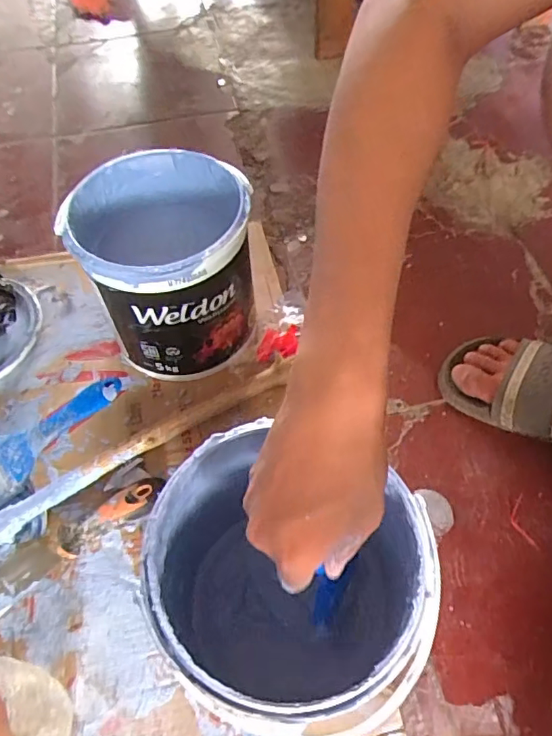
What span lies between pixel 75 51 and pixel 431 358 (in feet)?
3.557

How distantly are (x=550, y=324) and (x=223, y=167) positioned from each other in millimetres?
445

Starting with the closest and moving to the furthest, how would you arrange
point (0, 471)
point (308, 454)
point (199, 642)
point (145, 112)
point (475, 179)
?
point (308, 454) < point (199, 642) < point (0, 471) < point (475, 179) < point (145, 112)

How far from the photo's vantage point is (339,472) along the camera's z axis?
266 millimetres

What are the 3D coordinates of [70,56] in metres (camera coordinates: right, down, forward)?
(-0.458, -0.695, 1.182)

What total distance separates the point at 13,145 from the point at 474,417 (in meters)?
0.914

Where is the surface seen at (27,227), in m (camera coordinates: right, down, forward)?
(-0.387, -0.219, 0.825)

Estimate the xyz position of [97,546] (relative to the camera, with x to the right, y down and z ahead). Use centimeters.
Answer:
(-17.7, 17.6, 52.4)

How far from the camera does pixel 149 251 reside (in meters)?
0.590

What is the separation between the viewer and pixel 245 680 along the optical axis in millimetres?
466

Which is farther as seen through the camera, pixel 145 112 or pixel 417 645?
pixel 145 112

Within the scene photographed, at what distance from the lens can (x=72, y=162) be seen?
908 mm

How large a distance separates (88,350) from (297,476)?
45.6 cm

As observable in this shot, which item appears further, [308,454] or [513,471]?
[513,471]

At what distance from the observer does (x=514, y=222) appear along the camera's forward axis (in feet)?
2.516

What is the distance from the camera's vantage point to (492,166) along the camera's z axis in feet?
2.789

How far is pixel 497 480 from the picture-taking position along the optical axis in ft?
1.812

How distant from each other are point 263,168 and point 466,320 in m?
0.424

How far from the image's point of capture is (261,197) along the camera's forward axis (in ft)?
2.755

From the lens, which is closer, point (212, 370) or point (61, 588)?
point (61, 588)

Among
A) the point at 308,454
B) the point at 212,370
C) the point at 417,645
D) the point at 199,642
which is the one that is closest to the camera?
the point at 308,454

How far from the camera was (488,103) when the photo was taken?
86.3 cm

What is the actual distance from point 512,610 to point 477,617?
3.4cm
